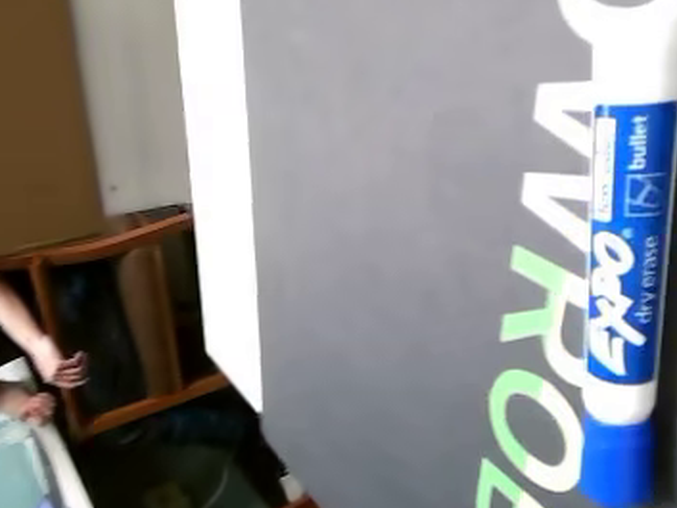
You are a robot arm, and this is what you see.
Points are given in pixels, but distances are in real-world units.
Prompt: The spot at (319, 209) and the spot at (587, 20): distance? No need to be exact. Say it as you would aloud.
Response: Fifteen centimetres.

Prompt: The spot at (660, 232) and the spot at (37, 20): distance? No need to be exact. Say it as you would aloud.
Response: Sixty-three centimetres.

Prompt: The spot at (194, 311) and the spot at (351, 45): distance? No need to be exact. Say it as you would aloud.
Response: One hundred eighty-eight centimetres.

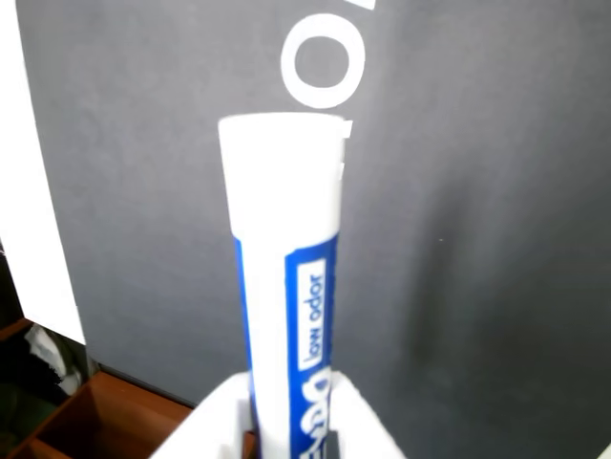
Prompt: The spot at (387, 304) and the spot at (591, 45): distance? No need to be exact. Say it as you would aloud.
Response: Fifteen centimetres.

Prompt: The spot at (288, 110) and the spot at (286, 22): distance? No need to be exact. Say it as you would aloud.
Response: Four centimetres.

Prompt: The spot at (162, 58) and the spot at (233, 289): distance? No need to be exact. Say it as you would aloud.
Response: Fourteen centimetres.

